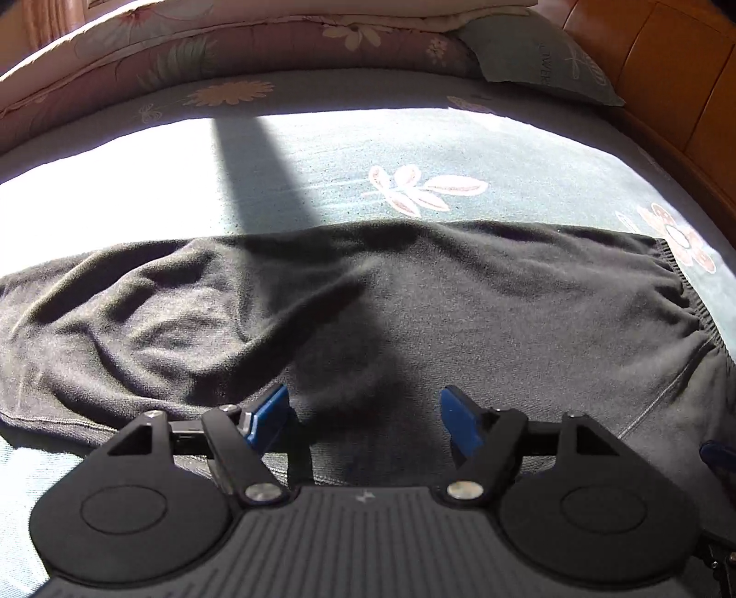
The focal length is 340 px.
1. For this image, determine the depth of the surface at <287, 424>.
Approximately 15.7cm
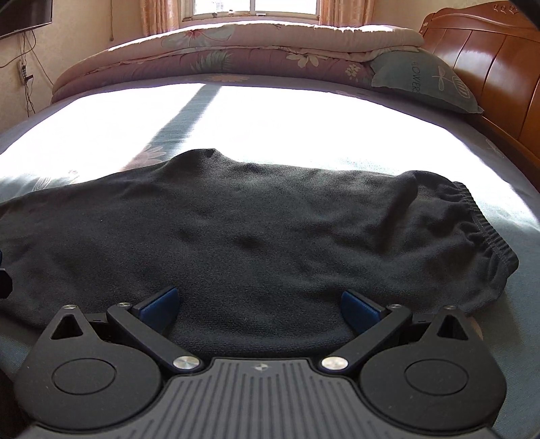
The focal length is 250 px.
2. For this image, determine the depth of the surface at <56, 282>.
Approximately 14.3cm
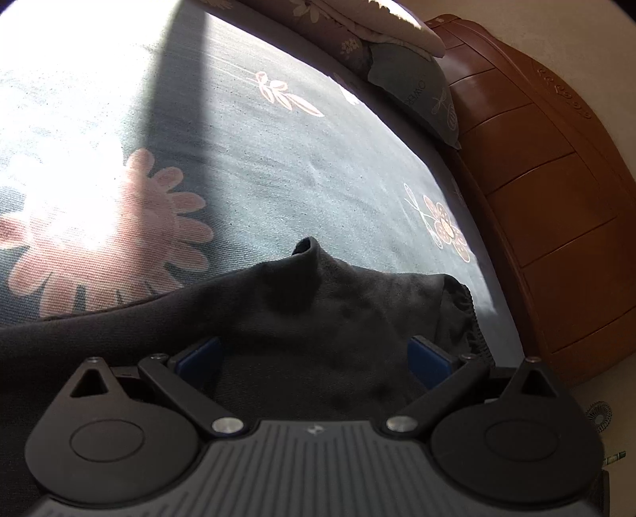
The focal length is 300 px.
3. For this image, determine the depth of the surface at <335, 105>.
Approximately 45.3cm
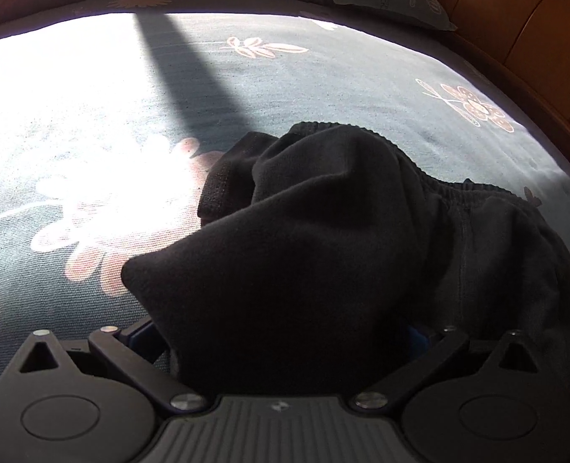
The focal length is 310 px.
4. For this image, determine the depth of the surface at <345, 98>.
Approximately 32.7cm
